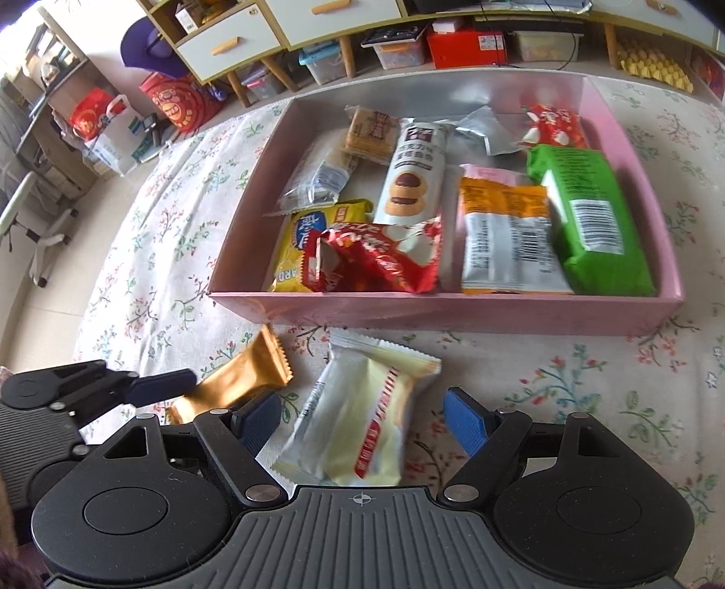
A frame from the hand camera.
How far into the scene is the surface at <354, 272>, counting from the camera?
15 centimeters.

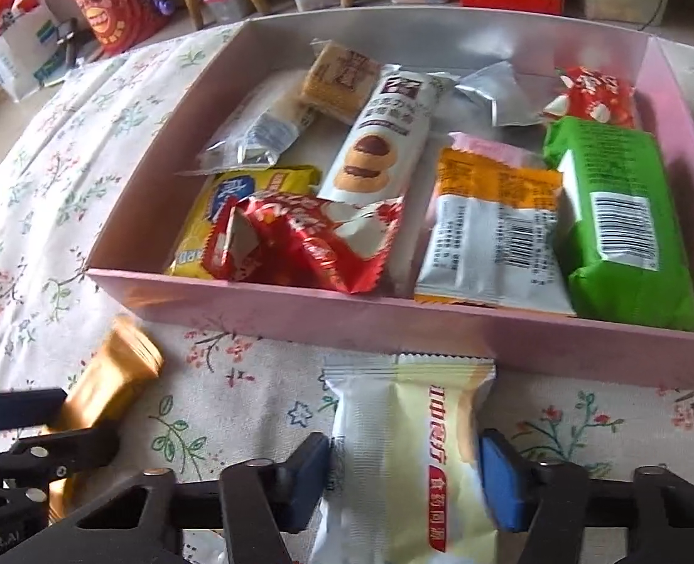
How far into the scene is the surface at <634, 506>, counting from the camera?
6 centimeters.

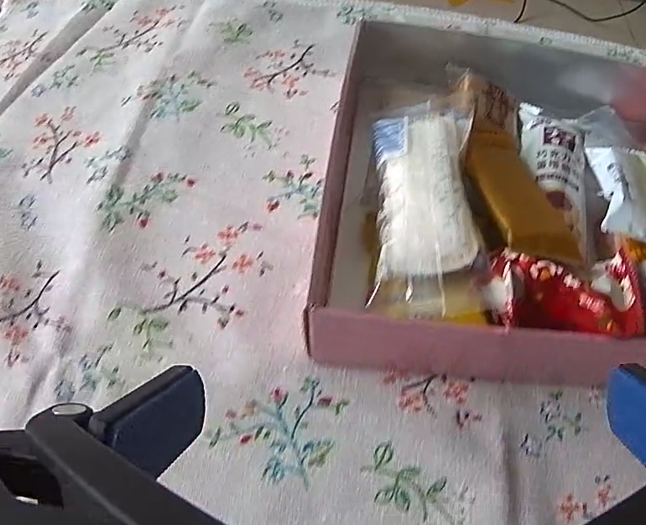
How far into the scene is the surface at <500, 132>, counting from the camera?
26 centimeters.

